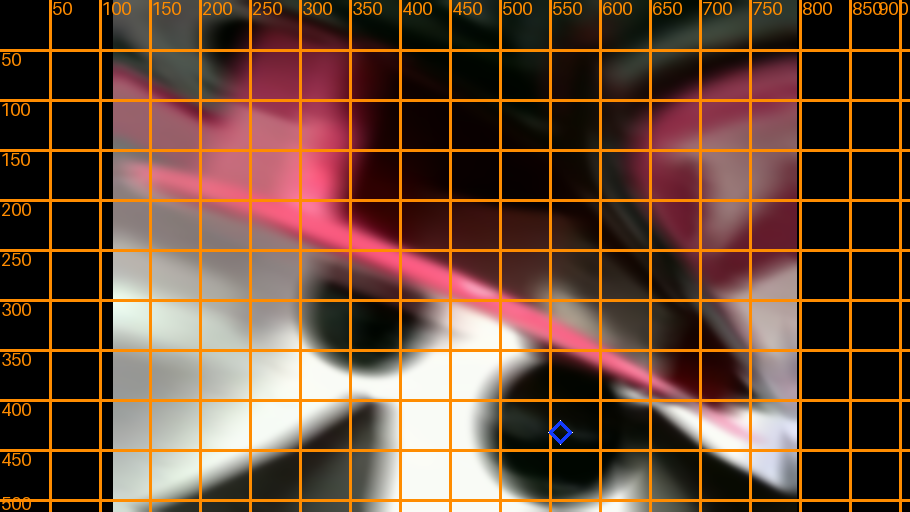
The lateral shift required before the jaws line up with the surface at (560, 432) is 1.1 centimetres right.
